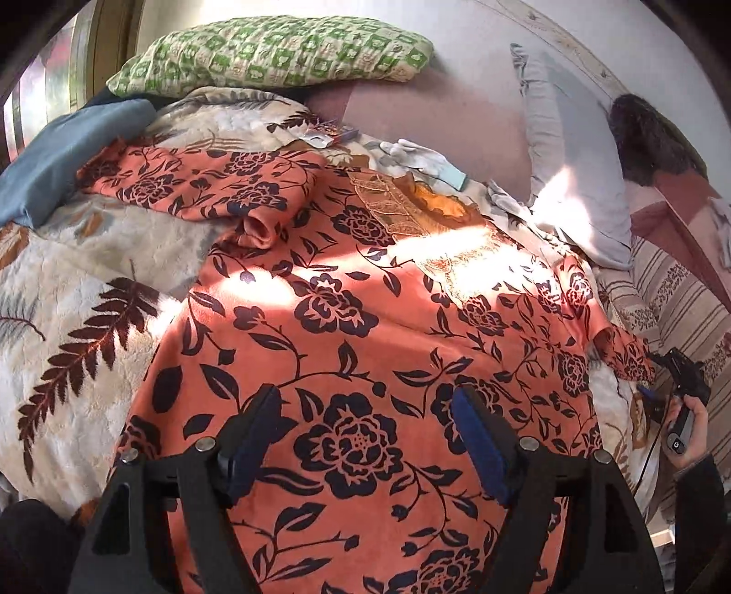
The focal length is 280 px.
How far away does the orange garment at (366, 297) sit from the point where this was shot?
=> 9.9 inches
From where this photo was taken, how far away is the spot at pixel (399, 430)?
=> 7.3 inches
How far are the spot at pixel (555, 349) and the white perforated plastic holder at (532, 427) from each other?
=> can't see any white perforated plastic holder
